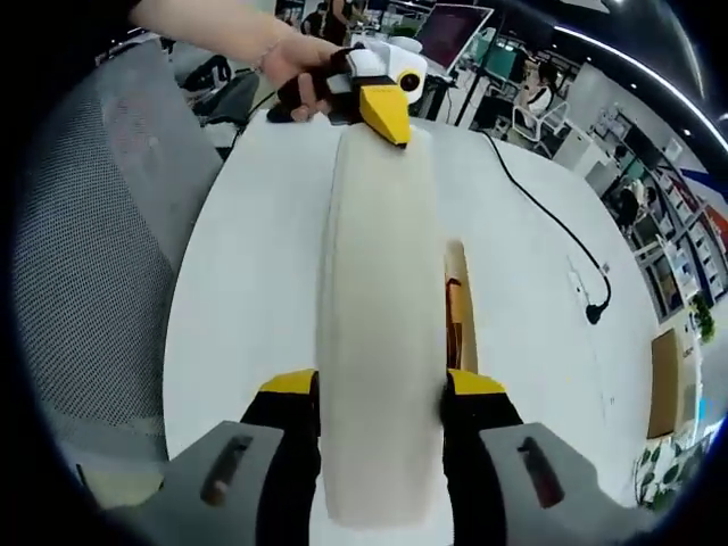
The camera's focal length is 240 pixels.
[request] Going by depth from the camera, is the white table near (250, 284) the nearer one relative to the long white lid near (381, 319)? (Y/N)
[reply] N
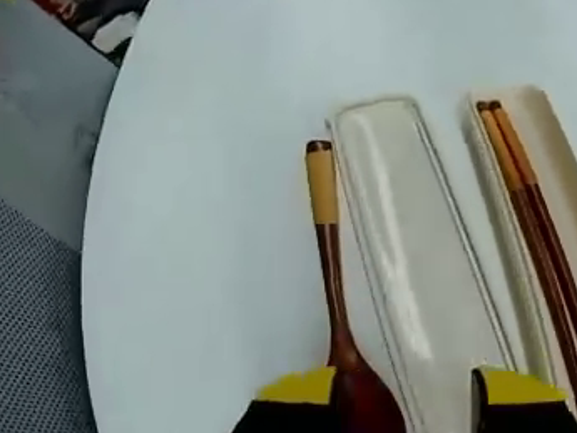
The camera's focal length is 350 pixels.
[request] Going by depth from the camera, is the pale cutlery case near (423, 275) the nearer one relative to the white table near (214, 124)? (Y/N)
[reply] Y
